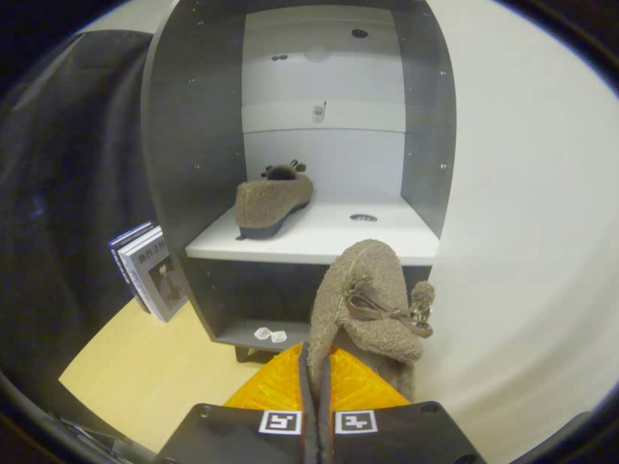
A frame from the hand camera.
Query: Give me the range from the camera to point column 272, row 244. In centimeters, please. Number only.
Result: 31.4
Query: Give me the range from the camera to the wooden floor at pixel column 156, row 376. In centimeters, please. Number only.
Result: 38.1
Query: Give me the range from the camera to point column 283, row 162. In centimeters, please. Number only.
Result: 50.5
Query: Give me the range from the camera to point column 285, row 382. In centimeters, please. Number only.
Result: 9.2
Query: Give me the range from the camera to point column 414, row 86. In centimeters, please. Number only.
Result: 34.0
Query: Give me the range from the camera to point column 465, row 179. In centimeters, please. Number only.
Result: 21.9
